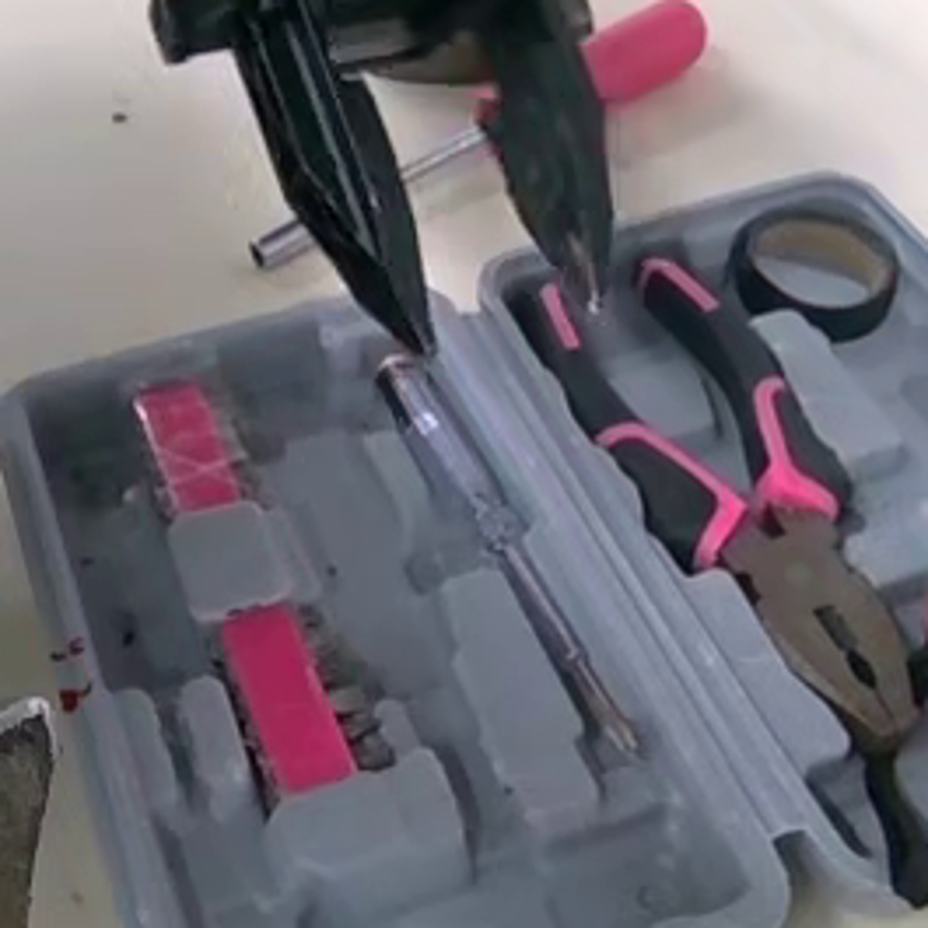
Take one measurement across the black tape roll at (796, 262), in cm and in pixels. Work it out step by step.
Physical span ≈ 4.3 cm
Edge pixels: (736, 242), (895, 297)
Span in the image = √((895 - 736)² + (297 - 242)²) = 168 px
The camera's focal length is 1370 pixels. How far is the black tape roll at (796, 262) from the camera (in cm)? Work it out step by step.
Distance = focal length · physical span / span in the image = 1370 · 4.3 / 168 = 35.1 cm
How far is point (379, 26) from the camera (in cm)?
27.8
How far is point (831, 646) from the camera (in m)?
0.29
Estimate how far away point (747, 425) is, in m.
0.32
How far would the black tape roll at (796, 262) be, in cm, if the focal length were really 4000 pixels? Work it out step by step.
Distance = focal length · physical span / span in the image = 4000 · 4.3 / 168 = 102.4 cm
